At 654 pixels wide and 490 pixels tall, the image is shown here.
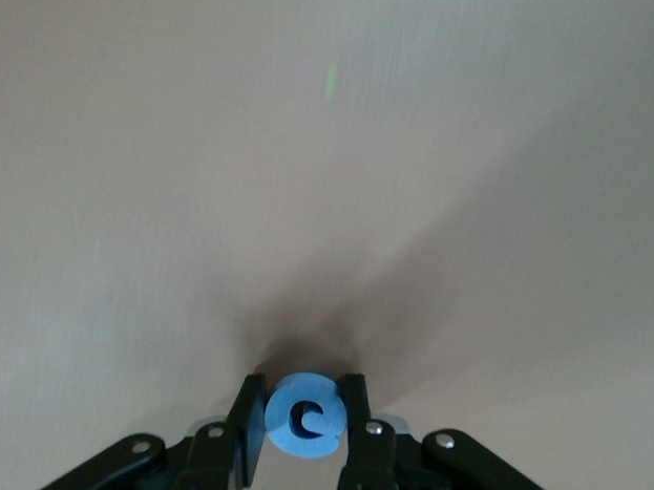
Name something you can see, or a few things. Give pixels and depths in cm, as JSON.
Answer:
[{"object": "blue letter", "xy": [304, 416], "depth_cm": 14.4}]

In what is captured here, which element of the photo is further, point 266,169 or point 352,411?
point 266,169

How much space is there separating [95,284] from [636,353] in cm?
21.5

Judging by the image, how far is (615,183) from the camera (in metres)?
0.149

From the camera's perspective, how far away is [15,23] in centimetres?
14.5

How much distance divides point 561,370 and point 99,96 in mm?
205

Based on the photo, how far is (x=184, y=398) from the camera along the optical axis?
0.163 m

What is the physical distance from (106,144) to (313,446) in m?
0.134

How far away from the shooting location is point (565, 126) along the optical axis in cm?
14.7

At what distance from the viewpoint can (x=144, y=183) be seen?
0.499ft

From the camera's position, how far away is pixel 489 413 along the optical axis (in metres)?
0.162

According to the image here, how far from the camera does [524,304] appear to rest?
15.6cm

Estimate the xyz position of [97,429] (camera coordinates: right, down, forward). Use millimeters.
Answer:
(-95, 76, 166)

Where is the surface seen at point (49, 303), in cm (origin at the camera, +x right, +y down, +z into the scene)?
(-10.9, 2.3, 15.9)

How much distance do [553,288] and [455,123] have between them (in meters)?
0.074

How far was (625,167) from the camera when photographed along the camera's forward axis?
148mm

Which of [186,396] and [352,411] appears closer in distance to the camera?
[352,411]
